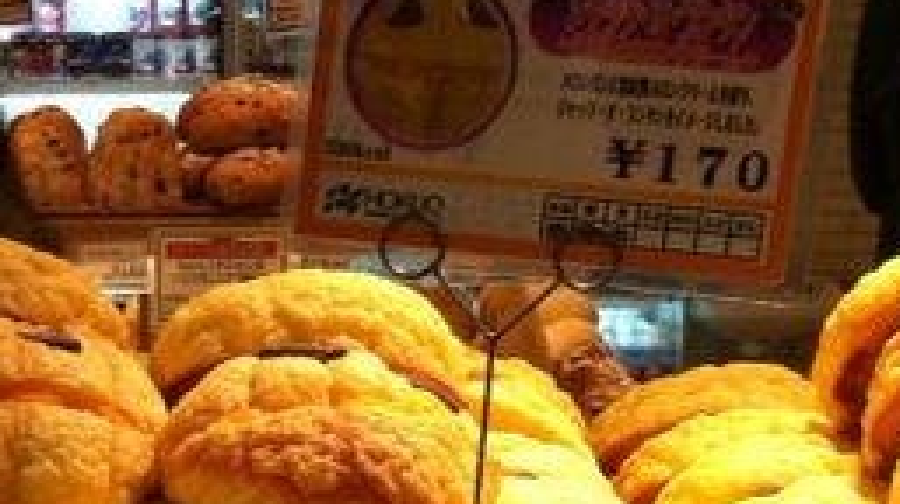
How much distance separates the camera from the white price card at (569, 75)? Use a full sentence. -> The white price card at (569, 75) appears at a camera distance of 941 mm.
